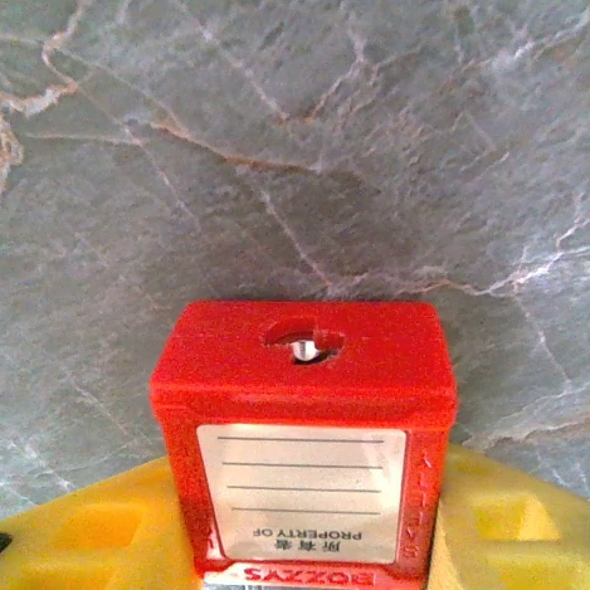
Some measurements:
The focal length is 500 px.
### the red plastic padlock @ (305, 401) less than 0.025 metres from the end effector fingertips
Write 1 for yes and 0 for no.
0

